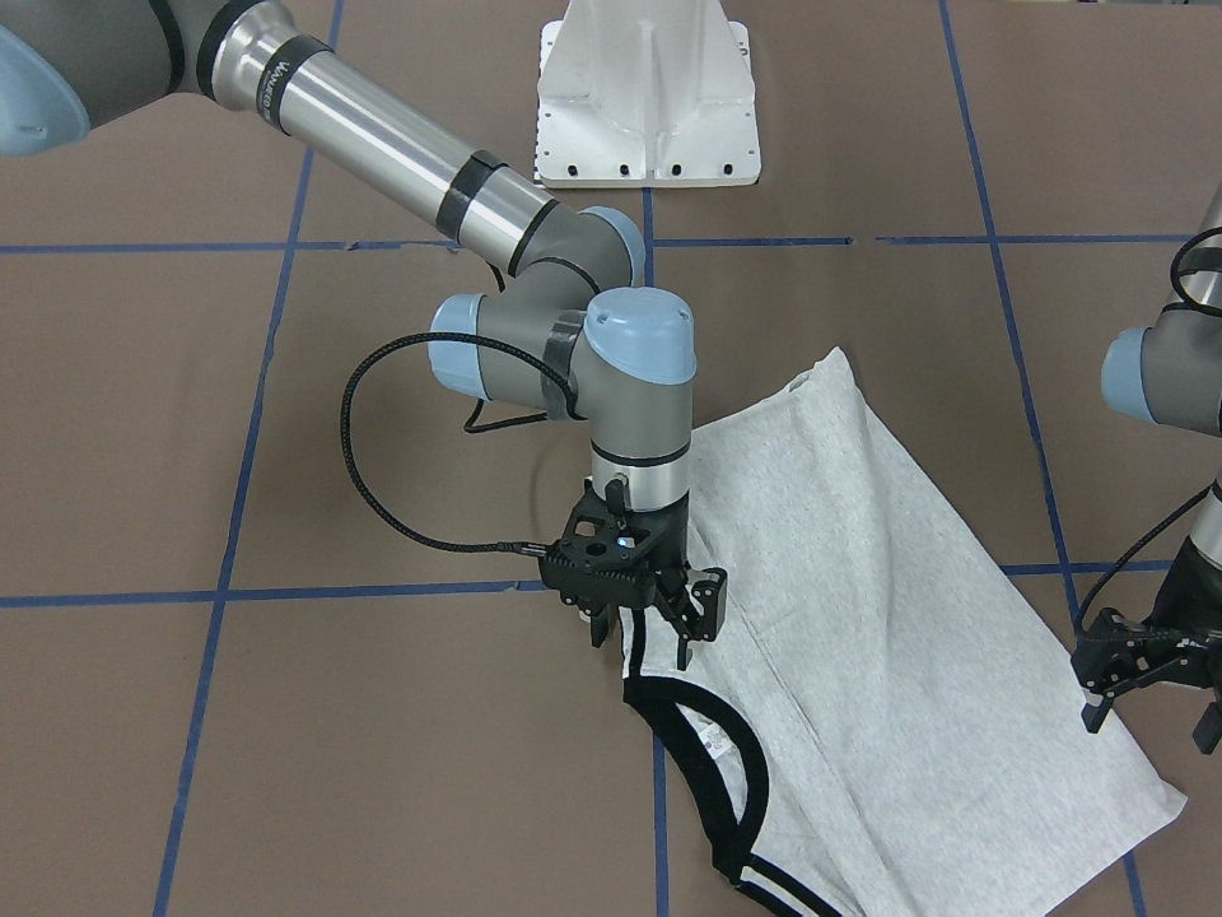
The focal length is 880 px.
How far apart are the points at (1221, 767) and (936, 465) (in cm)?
36.8
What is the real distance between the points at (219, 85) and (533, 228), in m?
0.266
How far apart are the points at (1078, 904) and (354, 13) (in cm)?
127.6
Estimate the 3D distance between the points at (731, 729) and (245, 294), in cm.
69.0
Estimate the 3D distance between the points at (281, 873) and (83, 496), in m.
0.416
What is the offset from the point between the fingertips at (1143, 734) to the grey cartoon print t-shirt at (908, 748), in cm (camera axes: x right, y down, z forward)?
-17.0, 3.5, 7.4
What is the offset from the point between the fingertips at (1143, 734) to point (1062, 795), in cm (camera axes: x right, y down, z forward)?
-4.3, 6.9, 5.4
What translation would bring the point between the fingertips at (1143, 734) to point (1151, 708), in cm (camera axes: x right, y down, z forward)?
6.1, 1.0, 11.1
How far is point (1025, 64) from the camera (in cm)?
114.3
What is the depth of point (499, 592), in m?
0.820
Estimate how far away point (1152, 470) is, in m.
0.910
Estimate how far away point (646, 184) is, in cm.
102.5
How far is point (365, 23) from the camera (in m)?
1.123
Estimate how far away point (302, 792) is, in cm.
74.6
